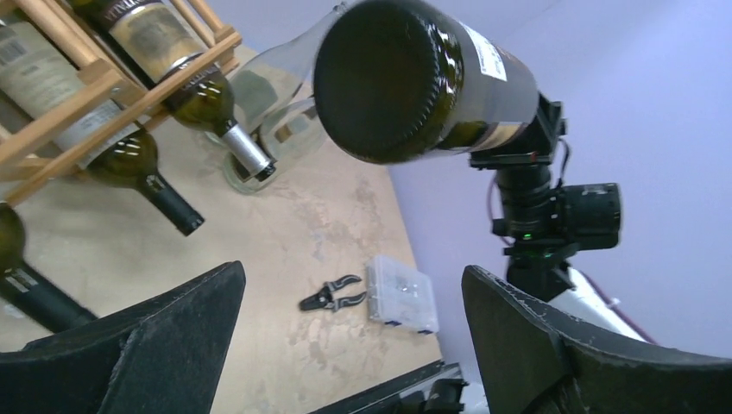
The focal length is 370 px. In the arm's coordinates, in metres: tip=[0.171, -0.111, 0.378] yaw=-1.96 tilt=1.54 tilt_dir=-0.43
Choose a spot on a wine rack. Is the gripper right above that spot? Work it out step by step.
Wine rack: pixel (105, 77)
Where the gripper would land: (42, 404)
Gap right in the picture ≈ -0.105 m (measured parallel to the ground, though from here the point appears right of the landing spot)
Gap up in the picture ≈ 0.150 m
Picture right, in the arm's axes = (cos(yaw), sin(yaw)) = (cos(-1.96), sin(-1.96)) = (-0.379, -0.925)
Picture up, in the arm's axes = (-sin(yaw), cos(yaw)) = (0.925, -0.379)
Move = gap right × picture right + gap up × picture up = -0.105 × (-0.379, -0.925) + 0.150 × (0.925, -0.379) = (0.179, 0.040) m
Target = tip + move = (0.171, -0.111) + (0.179, 0.040) = (0.350, -0.071) m
Length of the move = √(0.179² + 0.040²) = 0.183 m
Lined up (within 0.02 m)? 0.183 ≥ 0.02, so no
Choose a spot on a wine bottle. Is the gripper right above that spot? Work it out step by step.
Wine bottle: pixel (28, 291)
Where the gripper would land: (42, 404)
Gap right in the picture ≈ -0.063 m
Gap up in the picture ≈ 0.057 m
Picture right, in the arm's axes = (cos(yaw), sin(yaw)) = (cos(-1.96), sin(-1.96)) = (-0.379, -0.925)
Picture up, in the arm's axes = (-sin(yaw), cos(yaw)) = (0.925, -0.379)
Move = gap right × picture right + gap up × picture up = -0.063 × (-0.379, -0.925) + 0.057 × (0.925, -0.379) = (0.077, 0.037) m
Target = tip + move = (0.171, -0.111) + (0.077, 0.037) = (0.248, -0.074) m
Length of the move = √(0.077² + 0.037²) = 0.085 m
Lined up (within 0.02 m)? 0.085 ≥ 0.02, so no
